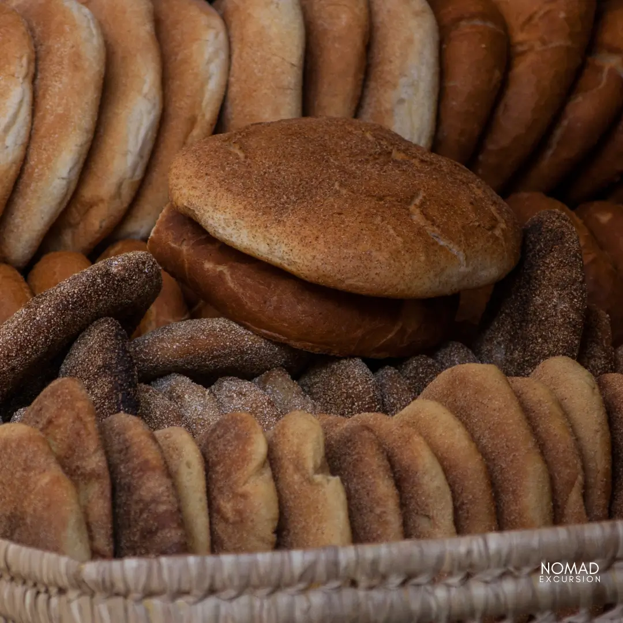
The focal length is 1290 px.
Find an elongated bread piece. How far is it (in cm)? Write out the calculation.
Position in the image: (499, 442)
Endpoints: (459, 366), (543, 525)
Apparent size = √((543 - 459)² + (525 - 366)²) = 180 px
Physical size ≈ 8.1 cm
Depth = focal length · physical size / apparent size = 1290 · 8.1 / 180 = 58.0 cm
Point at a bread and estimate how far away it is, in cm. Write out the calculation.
Position in the image: (321, 222)
Endpoints: (171, 168), (518, 247)
Apparent size = √((518 - 171)² + (247 - 168)²) = 356 px
Physical size ≈ 21.1 cm
Depth = focal length · physical size / apparent size = 1290 · 21.1 / 356 = 76.5 cm
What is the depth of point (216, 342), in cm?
76.5
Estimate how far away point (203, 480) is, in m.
0.549
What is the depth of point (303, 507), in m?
0.544
